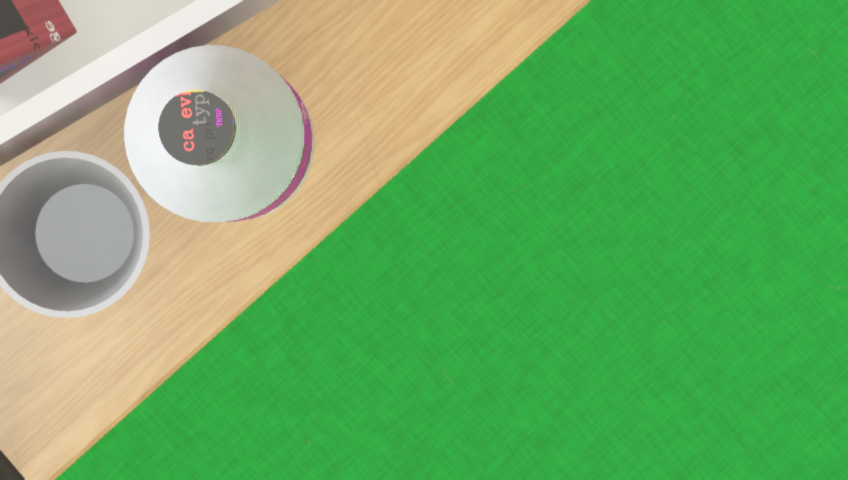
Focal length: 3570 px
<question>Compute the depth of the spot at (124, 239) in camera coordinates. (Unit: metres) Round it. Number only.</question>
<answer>1.7</answer>
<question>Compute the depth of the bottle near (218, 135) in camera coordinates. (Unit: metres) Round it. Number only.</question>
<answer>1.4</answer>
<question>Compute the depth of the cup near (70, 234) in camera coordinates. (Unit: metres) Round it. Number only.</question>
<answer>1.7</answer>
